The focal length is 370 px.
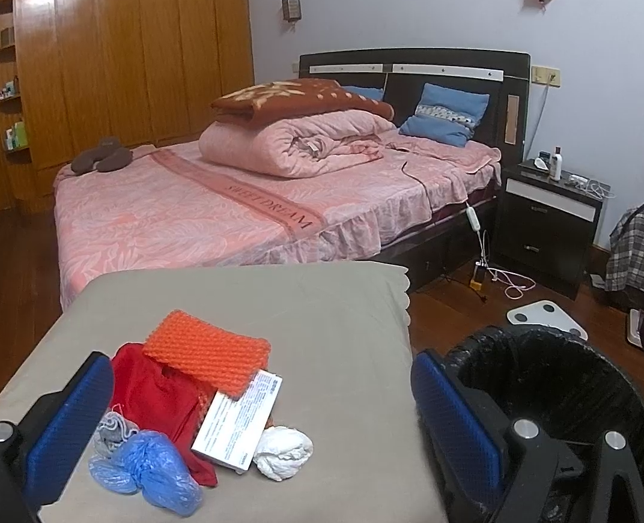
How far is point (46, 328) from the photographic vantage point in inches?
49.02

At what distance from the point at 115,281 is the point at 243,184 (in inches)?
30.31

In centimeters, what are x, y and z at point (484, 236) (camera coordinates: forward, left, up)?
(161.9, -77.2, 10.7)

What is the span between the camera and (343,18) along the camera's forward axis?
2.27 m

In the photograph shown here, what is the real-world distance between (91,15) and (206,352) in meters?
3.31

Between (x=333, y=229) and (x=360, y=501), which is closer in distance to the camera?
(x=360, y=501)

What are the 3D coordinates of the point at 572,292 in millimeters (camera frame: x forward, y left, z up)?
(1376, -1138, -148)

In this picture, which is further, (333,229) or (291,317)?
(333,229)

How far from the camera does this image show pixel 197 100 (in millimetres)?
3113

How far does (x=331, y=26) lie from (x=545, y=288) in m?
2.29

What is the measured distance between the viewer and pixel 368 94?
2.23 meters

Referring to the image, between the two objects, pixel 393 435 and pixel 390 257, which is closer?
pixel 393 435

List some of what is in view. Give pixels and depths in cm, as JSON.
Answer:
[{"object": "bed", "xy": [239, 211], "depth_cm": 108.7}, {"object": "crumpled white paper ball", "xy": [282, 452], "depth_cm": 30.0}, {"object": "crumpled blue plastic cover", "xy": [149, 476], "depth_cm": 26.4}, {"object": "dark nightstand", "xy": [554, 223], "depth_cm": 135.5}, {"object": "white printed box", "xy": [239, 421], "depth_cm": 31.4}, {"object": "table", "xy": [323, 319], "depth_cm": 54.2}]

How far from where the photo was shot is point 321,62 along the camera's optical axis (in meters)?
2.56

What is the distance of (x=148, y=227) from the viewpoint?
3.176 feet

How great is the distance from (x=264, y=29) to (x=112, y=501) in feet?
12.03

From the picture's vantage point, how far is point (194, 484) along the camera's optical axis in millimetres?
257

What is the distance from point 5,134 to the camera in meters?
2.18
